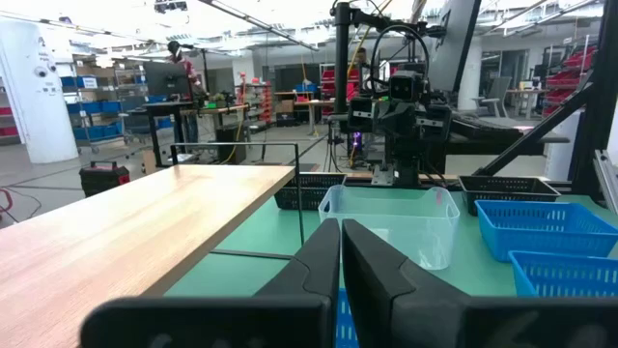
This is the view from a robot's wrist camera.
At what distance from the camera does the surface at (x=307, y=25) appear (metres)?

3.86 metres

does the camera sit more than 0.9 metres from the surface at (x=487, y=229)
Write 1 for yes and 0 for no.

0

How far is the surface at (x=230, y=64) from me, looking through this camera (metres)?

4.02 metres

